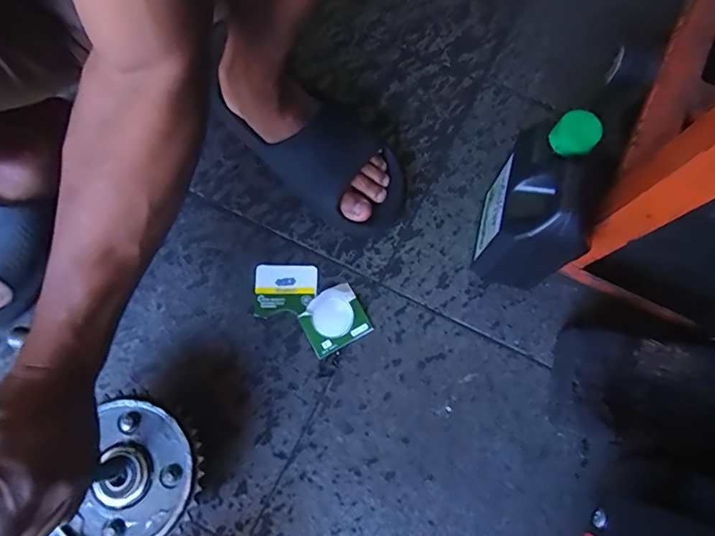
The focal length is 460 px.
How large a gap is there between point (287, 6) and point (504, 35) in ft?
1.138

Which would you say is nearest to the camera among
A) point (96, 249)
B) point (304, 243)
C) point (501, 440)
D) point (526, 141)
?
point (96, 249)

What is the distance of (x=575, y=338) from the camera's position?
0.454 meters

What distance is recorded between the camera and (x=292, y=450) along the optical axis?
1.545ft

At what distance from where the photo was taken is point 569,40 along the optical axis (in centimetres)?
57.9

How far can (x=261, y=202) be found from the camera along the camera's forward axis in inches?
21.37

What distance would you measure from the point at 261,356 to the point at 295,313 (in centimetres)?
5.8

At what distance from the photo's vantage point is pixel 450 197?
545mm

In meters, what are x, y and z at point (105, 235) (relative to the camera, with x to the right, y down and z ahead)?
(-0.174, -0.023, 0.318)

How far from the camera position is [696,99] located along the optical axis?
40.8 cm

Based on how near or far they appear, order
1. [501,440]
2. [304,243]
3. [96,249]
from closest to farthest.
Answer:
[96,249]
[501,440]
[304,243]

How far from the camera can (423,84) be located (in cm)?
58.1

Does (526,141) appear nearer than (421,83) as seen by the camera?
Yes

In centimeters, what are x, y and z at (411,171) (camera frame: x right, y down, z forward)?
(6.6, -11.7, 55.8)

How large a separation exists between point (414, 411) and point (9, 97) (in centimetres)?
45.7

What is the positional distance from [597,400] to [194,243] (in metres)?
0.449

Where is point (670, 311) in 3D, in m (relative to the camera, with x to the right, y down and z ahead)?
(0.318, 0.044, 0.470)

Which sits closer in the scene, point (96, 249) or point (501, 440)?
point (96, 249)

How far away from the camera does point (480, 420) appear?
0.478m

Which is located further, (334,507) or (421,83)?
(421,83)

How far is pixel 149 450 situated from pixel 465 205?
1.360 feet

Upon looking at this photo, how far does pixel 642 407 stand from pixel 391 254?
295 mm

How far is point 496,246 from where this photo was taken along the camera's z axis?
424mm
